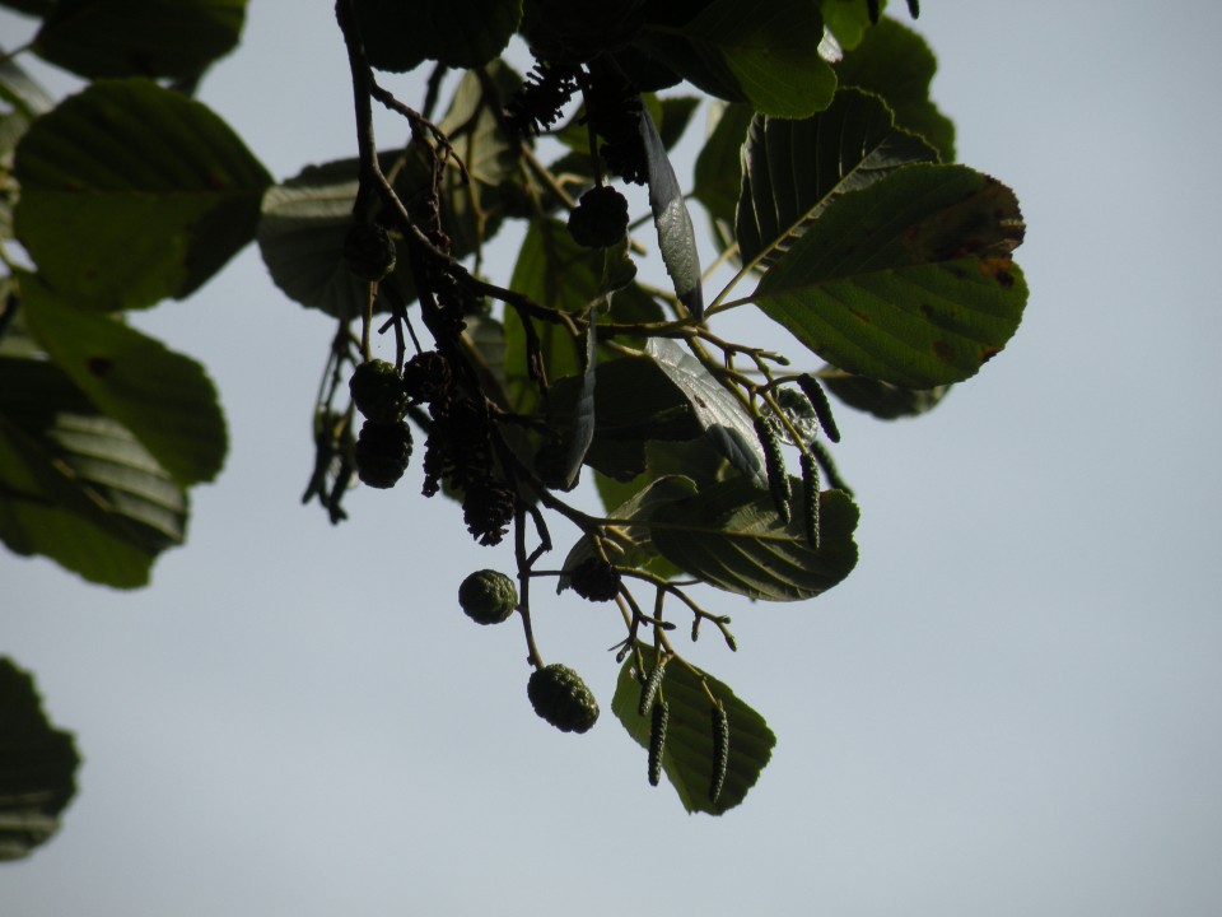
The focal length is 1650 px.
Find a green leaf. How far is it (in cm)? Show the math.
Pixel: (906, 278)
Endpoints: (769, 316), (1021, 240)
Size in pixels = √((1021 - 769)² + (316 - 240)²) = 263 px
Actual size ≈ 5.6 cm
Depth = focal length × actual size / size in pixels = 1650 × 5.6 / 263 = 35.1 cm
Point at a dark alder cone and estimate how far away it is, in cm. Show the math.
Pixel: (616, 121)
Endpoints: (597, 61), (635, 184)
Size in pixels = √((635 - 597)² + (184 - 61)²) = 129 px
Actual size ≈ 2.7 cm
Depth = focal length × actual size / size in pixels = 1650 × 2.7 / 129 = 34.5 cm
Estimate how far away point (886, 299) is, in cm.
34.9
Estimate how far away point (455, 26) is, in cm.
35.4
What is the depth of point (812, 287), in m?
0.352
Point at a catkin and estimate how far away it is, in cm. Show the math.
Pixel: (774, 469)
Endpoints: (761, 418), (787, 524)
Size in pixels = √((787 - 761)² + (524 - 418)²) = 109 px
Actual size ≈ 2.1 cm
Depth = focal length × actual size / size in pixels = 1650 × 2.1 / 109 = 31.8 cm
